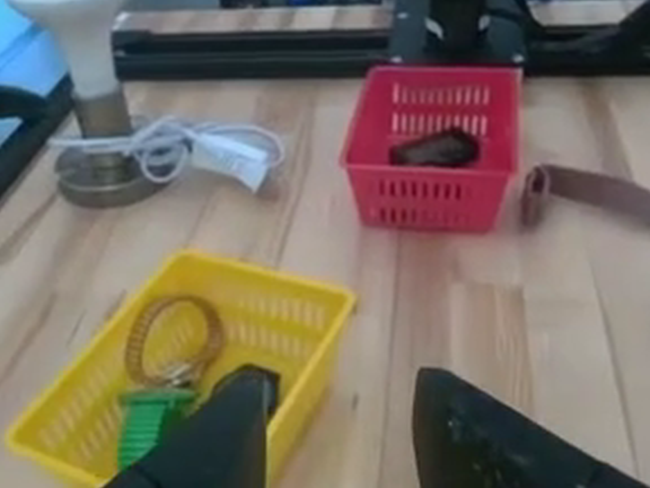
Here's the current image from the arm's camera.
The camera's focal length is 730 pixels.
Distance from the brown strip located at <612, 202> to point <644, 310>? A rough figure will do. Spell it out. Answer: One hundred one millimetres
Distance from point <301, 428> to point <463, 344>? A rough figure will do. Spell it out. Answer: One hundred sixteen millimetres
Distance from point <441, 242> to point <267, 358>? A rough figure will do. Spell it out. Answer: One hundred fifty-five millimetres
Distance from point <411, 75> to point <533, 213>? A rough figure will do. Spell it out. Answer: One hundred fifty-seven millimetres
